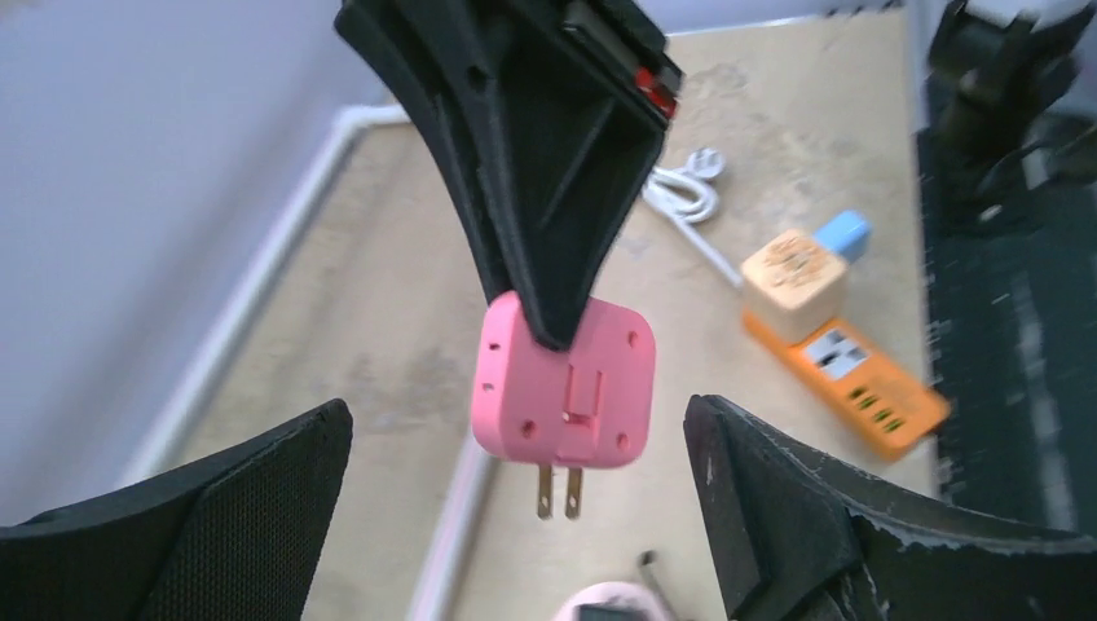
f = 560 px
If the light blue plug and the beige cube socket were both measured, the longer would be the beige cube socket.
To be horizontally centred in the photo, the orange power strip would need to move left.
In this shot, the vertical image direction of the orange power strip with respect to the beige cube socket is down.
